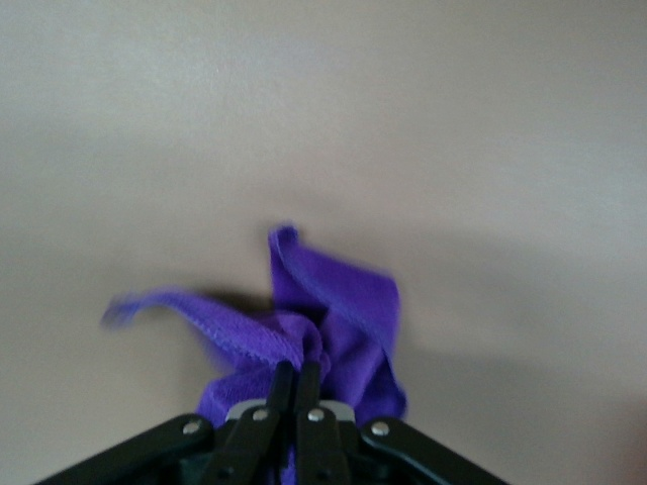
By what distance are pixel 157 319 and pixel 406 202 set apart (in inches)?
6.67

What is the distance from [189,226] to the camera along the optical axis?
23.3cm

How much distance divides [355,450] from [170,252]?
0.564ft

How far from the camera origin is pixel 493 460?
0.256 meters

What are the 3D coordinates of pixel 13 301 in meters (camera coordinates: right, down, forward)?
(-0.198, 0.037, 0.246)

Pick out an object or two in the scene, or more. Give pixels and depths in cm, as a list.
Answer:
- cloth (334, 313): 20.4 cm

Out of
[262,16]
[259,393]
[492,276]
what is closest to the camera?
[259,393]

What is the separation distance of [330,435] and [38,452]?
27.0 centimetres

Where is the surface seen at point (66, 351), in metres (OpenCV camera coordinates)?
(-0.168, 0.069, 0.251)

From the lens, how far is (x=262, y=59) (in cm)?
21.4

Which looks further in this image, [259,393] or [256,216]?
[256,216]

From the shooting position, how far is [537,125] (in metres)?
0.216

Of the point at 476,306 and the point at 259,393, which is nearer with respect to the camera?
the point at 259,393

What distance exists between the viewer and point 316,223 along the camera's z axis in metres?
0.230

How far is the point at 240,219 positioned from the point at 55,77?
5.16 inches

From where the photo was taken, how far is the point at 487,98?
0.702ft

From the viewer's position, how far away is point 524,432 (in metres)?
0.251

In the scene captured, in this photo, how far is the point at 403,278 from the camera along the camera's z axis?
234mm
